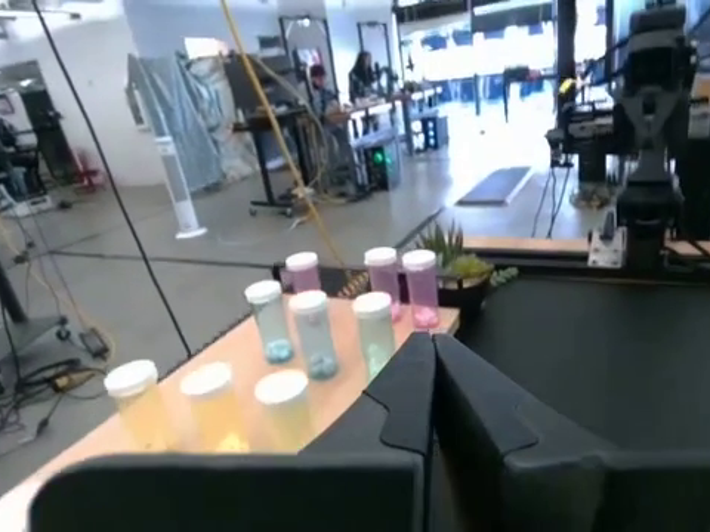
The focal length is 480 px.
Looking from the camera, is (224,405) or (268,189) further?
(268,189)

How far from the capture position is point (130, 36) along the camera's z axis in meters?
5.306

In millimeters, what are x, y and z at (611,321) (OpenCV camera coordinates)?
(342, 74, 609)

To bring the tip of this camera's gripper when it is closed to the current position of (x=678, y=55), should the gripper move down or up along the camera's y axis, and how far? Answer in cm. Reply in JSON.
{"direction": "up", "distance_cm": 24.3}

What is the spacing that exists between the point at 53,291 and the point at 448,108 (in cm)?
420.7

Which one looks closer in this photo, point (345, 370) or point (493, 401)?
point (493, 401)

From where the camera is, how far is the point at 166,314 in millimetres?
2983

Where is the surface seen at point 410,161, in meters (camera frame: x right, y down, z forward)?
(0.688, -1.278, 5.865)

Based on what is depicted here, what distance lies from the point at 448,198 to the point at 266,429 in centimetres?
414.2

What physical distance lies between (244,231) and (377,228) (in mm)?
1272

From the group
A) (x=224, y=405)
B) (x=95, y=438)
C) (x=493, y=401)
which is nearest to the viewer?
(x=493, y=401)

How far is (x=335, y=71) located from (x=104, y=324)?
12.106 ft

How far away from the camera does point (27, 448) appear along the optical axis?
78.22 inches

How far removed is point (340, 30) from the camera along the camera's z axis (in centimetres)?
542.5

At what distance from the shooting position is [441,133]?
5564 millimetres

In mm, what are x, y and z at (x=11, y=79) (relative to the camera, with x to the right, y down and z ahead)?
(-3730, -2039, 5535)

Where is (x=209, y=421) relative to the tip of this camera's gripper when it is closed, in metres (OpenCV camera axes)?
(-0.096, 0.062, 0.151)

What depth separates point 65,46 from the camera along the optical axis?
222.27 inches

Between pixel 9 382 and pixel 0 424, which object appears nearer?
pixel 0 424

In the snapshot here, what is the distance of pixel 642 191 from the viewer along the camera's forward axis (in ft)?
2.209

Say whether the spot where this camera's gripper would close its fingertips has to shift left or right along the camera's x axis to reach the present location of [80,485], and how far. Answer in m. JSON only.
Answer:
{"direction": "left", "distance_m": 0.040}

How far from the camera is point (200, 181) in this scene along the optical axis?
5.450 metres

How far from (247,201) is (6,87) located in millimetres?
2906

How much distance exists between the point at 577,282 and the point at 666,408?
0.986 ft

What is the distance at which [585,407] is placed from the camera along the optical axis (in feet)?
1.552

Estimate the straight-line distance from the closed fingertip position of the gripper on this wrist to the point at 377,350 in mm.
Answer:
219

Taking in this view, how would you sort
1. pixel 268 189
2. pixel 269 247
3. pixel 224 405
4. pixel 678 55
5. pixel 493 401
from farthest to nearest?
1. pixel 268 189
2. pixel 269 247
3. pixel 678 55
4. pixel 224 405
5. pixel 493 401
